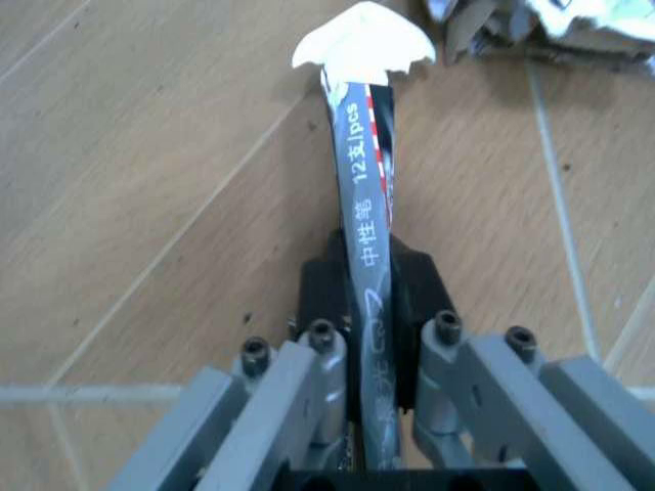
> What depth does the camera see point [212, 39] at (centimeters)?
16.6 cm
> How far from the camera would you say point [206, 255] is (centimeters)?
13.7 cm
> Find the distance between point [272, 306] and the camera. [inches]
5.1 in
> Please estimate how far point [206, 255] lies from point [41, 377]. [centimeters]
7.5 cm
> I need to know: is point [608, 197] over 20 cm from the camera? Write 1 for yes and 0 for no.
0
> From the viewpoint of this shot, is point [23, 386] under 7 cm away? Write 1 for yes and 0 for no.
0
